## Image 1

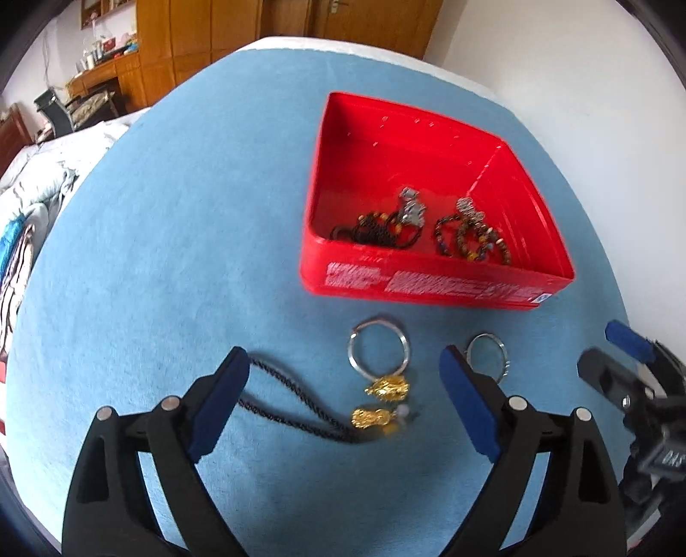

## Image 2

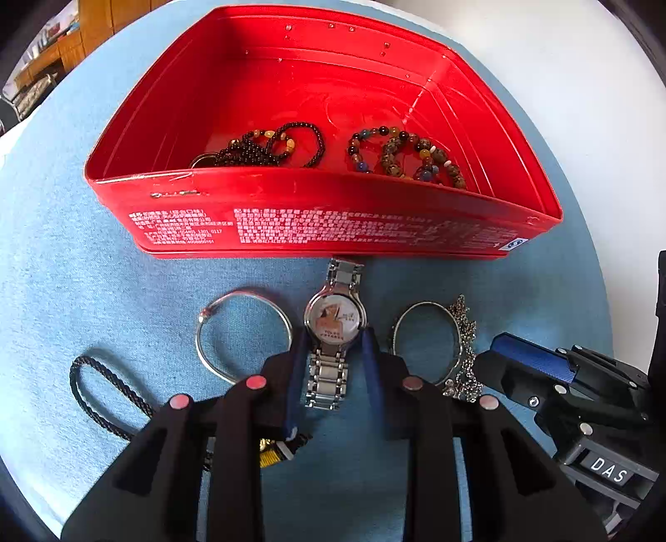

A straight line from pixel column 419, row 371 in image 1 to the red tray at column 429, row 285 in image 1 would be 6 cm long.
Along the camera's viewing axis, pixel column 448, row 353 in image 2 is 12 cm out.
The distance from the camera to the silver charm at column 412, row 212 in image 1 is 23 cm.
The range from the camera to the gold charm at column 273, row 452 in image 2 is 8 cm.
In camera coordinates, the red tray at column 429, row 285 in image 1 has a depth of 18 cm.
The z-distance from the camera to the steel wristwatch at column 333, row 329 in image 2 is 11 cm.
